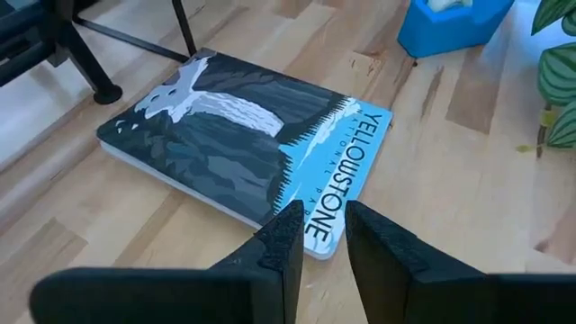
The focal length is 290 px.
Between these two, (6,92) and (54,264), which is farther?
(6,92)

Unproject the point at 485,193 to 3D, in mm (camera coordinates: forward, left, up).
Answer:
(252, -170, -25)

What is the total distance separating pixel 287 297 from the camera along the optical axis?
0.066m

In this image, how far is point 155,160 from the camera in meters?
0.226

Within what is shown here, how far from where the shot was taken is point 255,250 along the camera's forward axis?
0.068 m

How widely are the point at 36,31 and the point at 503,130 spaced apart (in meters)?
0.442

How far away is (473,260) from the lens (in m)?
0.220

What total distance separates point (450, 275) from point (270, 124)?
216mm

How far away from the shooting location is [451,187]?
0.836ft

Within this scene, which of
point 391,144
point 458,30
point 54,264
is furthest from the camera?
point 458,30

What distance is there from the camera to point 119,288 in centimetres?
3.5

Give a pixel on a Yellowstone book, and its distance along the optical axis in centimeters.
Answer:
(243,148), 24.1 centimeters

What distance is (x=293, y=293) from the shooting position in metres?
0.077

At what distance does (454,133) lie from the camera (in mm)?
288

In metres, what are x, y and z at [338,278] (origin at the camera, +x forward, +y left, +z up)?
(0.212, -0.035, -0.084)

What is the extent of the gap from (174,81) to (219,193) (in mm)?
141

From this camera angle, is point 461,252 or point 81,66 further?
point 81,66

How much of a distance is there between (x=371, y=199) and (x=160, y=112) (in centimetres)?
20.0
